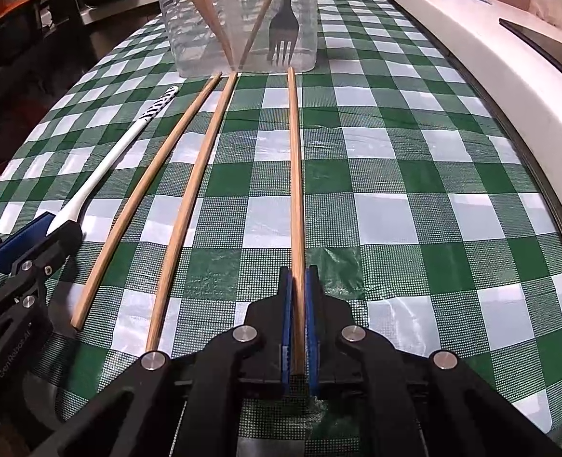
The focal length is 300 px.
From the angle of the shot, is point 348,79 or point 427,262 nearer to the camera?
point 427,262

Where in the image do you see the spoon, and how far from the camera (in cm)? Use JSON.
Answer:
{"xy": [97, 174], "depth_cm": 17.9}

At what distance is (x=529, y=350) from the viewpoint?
95 millimetres

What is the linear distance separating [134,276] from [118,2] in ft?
2.651

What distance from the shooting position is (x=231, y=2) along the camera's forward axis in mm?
192

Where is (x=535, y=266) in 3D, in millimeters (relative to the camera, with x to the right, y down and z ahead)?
(140, 25, 118)

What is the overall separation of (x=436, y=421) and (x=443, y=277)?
0.084 metres

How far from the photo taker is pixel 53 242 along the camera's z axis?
0.129 meters

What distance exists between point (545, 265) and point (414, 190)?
0.095 m

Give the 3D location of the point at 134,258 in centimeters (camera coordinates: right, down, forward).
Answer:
(-7.7, 1.7, 14.2)

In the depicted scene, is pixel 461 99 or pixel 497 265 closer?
pixel 497 265

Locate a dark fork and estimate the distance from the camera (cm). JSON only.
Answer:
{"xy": [286, 25], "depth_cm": 20.7}

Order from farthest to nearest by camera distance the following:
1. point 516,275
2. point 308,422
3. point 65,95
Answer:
point 65,95 > point 516,275 > point 308,422

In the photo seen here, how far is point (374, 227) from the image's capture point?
5.66 inches

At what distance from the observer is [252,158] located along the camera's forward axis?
17.9cm

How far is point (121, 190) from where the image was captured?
0.568ft

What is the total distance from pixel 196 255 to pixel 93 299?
63 millimetres

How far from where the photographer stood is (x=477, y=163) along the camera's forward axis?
0.536 ft

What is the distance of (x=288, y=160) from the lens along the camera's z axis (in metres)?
0.175
